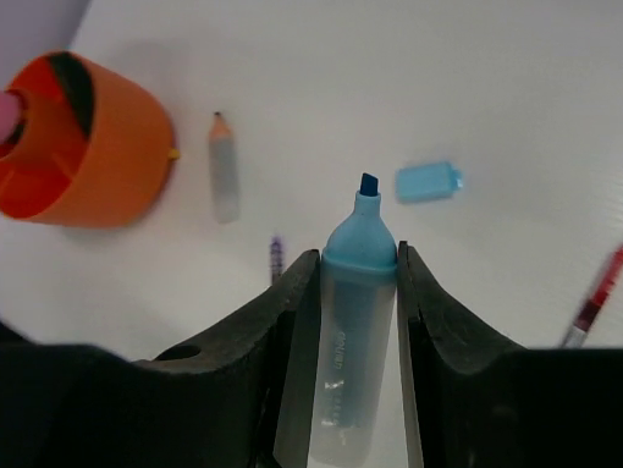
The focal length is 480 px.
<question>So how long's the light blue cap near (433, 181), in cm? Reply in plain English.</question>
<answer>Looks like 5 cm.</answer>
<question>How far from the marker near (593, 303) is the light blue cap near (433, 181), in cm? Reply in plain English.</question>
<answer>13 cm or so.</answer>
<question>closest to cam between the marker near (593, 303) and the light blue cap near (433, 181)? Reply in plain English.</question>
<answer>The marker, it seems.</answer>
